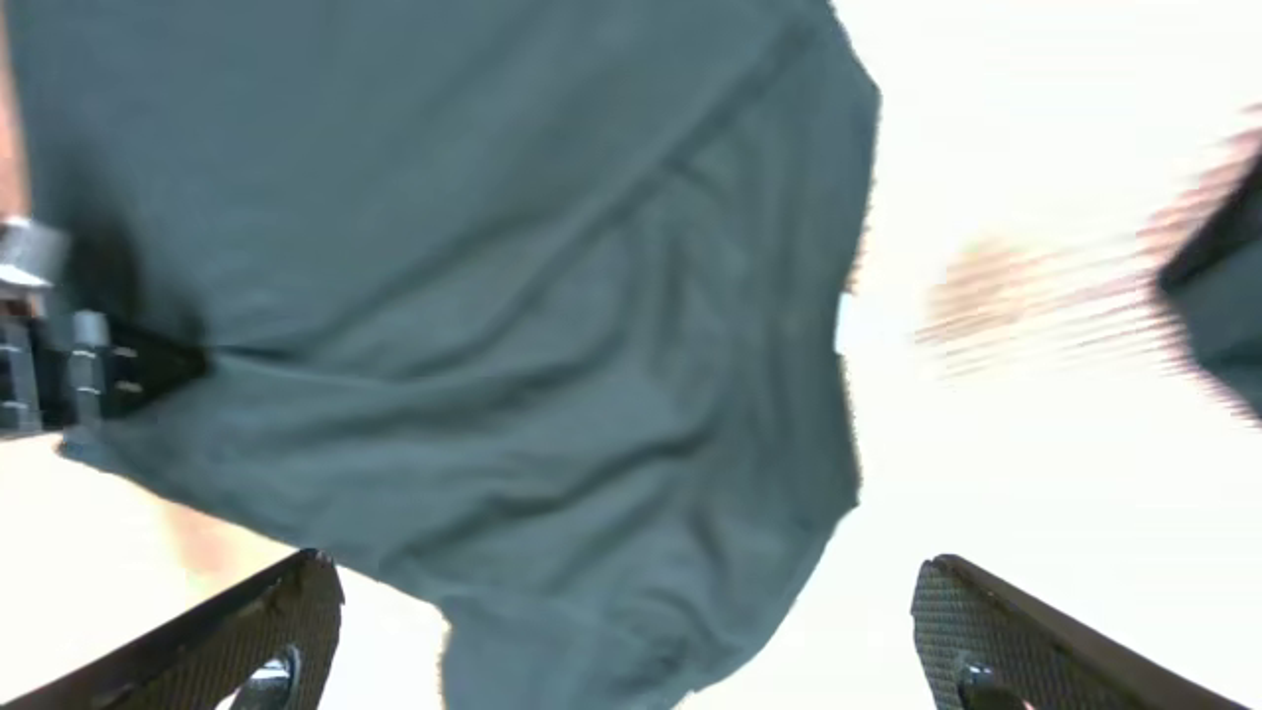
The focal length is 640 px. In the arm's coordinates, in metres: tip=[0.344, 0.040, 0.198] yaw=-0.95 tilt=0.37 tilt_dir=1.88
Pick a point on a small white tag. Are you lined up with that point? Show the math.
Small white tag: at (844, 324)
Going straight down, the gripper lands at: (795, 293)
Error right in the picture ~ 0.022 m
Error up in the picture ~ -0.012 m
Picture right, in the arm's axes = (cos(yaw), sin(yaw)) = (cos(-0.95), sin(-0.95)) = (0.582, -0.813)
Picture up, in the arm's axes = (-sin(yaw), cos(yaw)) = (0.813, 0.582)
Move = error right * picture right + error up * picture up = 0.022 * (0.582, -0.813) + (-0.012) * (0.813, 0.582) = (0.003, -0.025) m
Goal = tip + move = (0.344, 0.040) + (0.003, -0.025) = (0.347, 0.015) m
Length of the move = sqrt(0.003**2 + (-0.025)**2) = 0.025 m
Lined up (within 0.02 m)? 0.025 >= 0.02, so no
